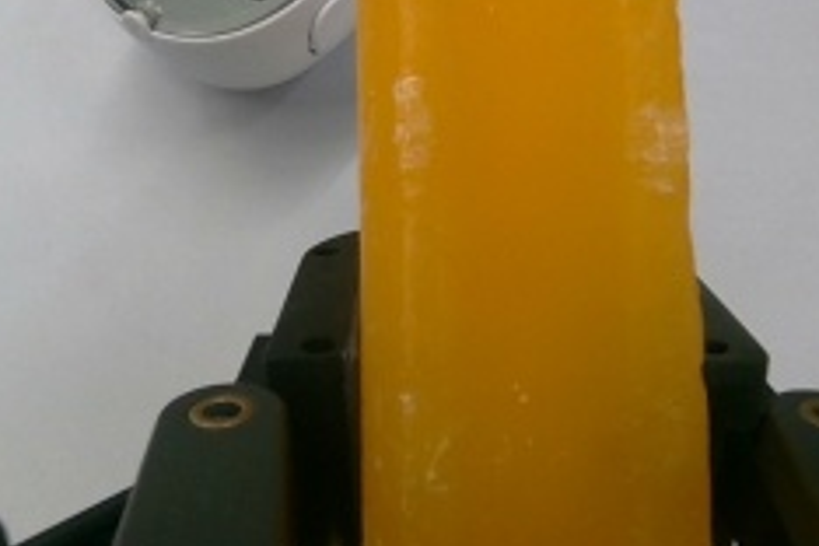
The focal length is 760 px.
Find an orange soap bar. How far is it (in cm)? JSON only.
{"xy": [533, 397], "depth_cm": 7.3}
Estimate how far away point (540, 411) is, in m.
0.073
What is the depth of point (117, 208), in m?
0.251
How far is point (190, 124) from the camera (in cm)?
25.9
